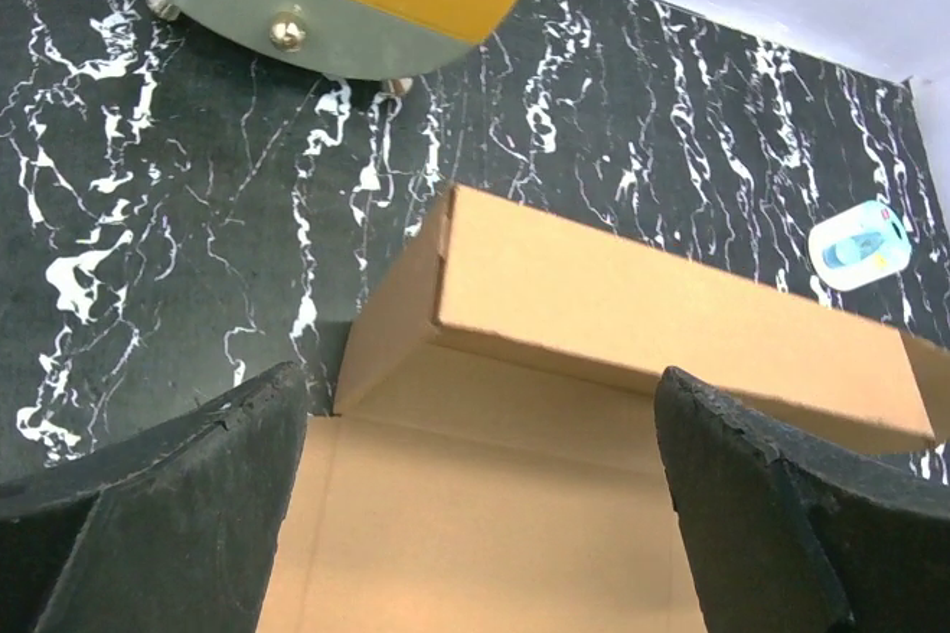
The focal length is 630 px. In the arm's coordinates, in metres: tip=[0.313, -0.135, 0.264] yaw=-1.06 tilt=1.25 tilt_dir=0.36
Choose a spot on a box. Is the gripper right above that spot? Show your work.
Box: pixel (480, 527)
Spot straight below the gripper: (304, 457)
Error right in the image ≈ 0.113 m
Error up in the image ≈ -0.038 m
Image right, in the arm's axes = (cos(yaw), sin(yaw)) = (cos(-1.06), sin(-1.06)) = (0.489, -0.872)
Image up, in the arm's axes = (-sin(yaw), cos(yaw)) = (0.872, 0.489)
Move = error right × image right + error up × image up = 0.113 × (0.489, -0.872) + (-0.038) × (0.872, 0.489) = (0.022, -0.117) m
Goal = tip + move = (0.313, -0.135) + (0.022, -0.117) = (0.335, -0.252) m
Length of the move = √(0.022² + (-0.117)²) = 0.119 m
Lined up (within 0.02 m)? 0.119 ≥ 0.02, so no
